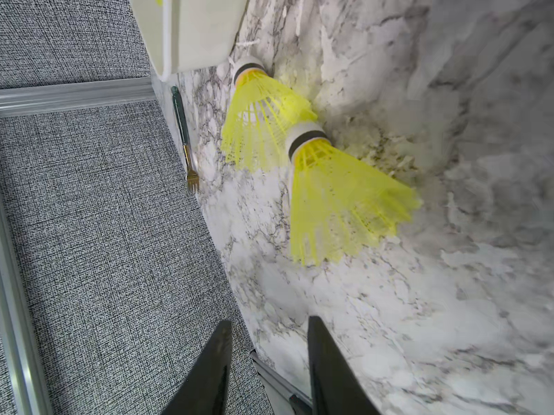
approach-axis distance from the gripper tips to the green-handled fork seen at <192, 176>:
0.395 meters
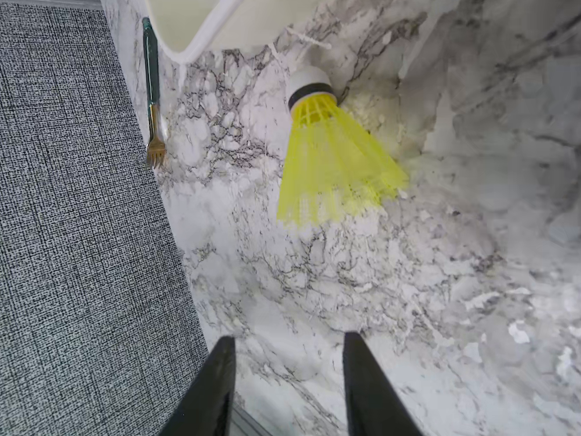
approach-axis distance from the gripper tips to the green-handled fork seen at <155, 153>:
0.354 meters
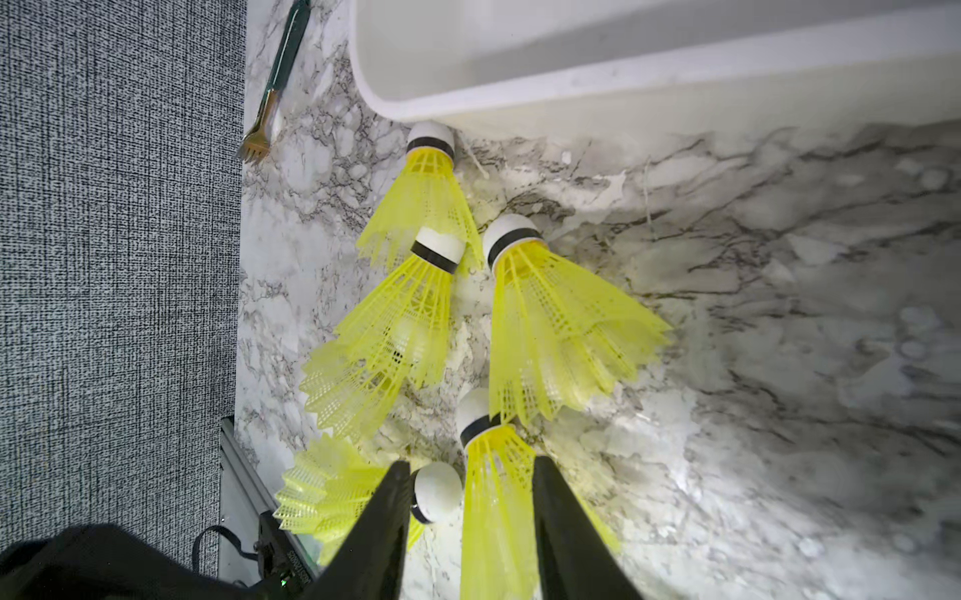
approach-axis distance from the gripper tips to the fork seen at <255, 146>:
0.355 meters
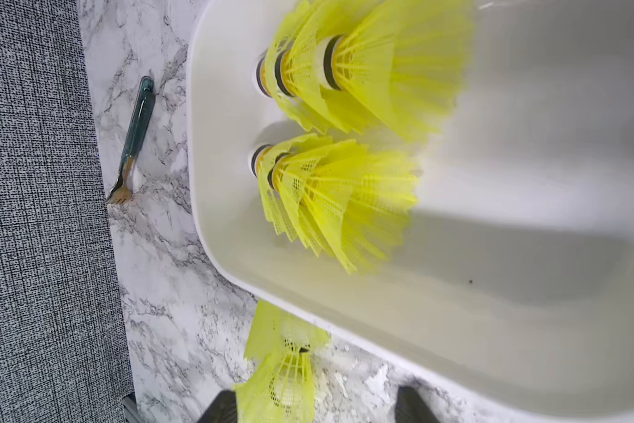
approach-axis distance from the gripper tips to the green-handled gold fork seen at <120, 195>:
0.342 meters
